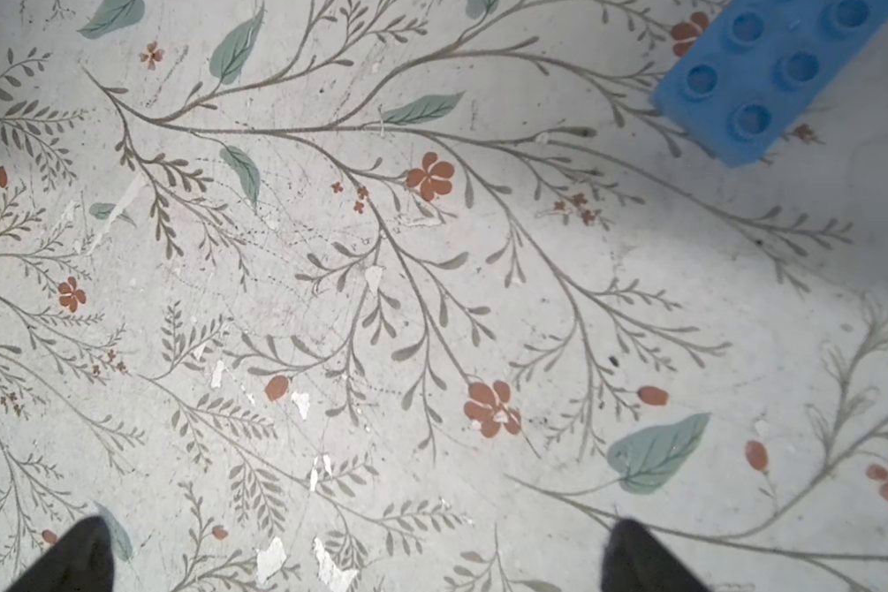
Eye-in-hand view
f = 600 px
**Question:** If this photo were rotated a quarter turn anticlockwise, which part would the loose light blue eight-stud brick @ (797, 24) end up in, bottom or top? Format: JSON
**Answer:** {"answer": "top"}

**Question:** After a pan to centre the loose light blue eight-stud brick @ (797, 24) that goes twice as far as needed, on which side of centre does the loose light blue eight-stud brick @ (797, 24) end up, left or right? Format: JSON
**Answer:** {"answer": "left"}

